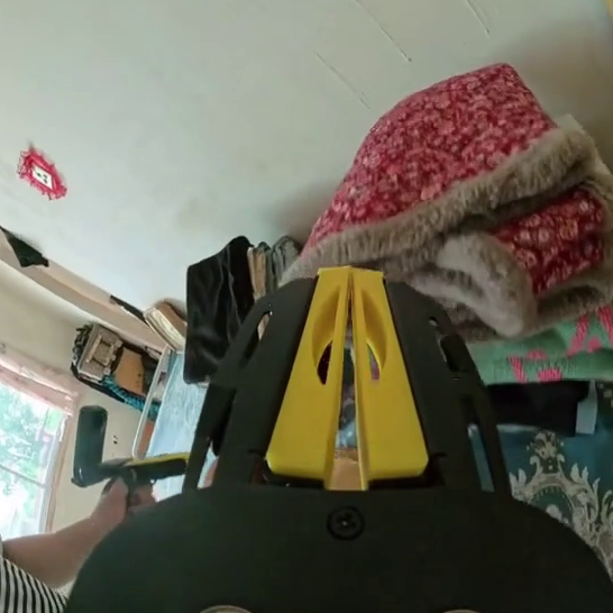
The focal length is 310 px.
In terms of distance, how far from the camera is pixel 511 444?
41.4 centimetres

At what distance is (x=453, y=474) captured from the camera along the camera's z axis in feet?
0.185

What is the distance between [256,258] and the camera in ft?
4.009

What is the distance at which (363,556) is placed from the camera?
0.140 feet

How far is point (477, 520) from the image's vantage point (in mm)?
44

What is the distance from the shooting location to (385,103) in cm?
75.0

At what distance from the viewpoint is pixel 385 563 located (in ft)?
0.135

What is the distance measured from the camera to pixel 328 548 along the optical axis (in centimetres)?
4.4

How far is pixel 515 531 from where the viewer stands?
41 mm
